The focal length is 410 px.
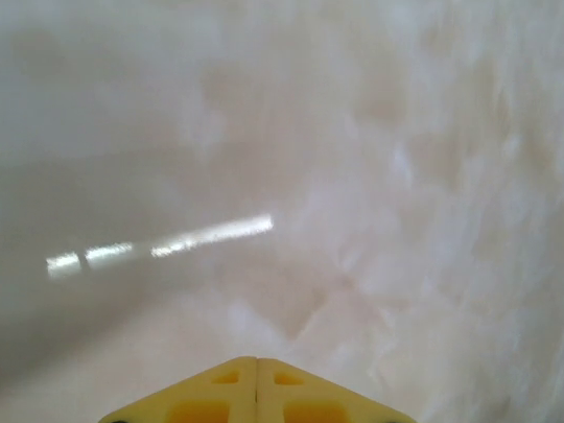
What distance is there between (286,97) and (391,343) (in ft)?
0.327

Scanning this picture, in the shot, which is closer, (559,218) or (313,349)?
(313,349)

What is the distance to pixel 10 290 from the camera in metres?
0.088

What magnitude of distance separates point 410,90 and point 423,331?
9.6 cm

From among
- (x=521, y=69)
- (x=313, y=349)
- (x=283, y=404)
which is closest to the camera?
(x=283, y=404)

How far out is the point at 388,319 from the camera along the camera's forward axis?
0.158 metres

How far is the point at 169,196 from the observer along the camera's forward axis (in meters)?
0.109

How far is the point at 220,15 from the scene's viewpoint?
0.116 m

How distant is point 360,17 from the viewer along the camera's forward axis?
0.148 metres

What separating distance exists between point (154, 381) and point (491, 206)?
16.5cm

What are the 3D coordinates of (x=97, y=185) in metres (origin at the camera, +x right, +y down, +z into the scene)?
(-0.045, -0.006, 0.098)

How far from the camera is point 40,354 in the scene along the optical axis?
0.299 ft

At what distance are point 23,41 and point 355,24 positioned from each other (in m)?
0.104

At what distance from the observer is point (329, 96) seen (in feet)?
0.459

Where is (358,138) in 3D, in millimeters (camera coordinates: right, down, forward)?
(27, -26, 148)

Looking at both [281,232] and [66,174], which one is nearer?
[66,174]

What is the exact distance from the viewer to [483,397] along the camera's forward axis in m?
0.195

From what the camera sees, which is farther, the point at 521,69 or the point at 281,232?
the point at 521,69

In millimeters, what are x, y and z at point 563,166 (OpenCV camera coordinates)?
(153, -24, 234)

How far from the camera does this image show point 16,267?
0.290ft

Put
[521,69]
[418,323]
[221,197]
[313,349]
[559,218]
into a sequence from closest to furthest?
[221,197], [313,349], [418,323], [521,69], [559,218]

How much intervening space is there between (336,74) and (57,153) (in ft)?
0.301

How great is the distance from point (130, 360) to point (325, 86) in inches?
4.06
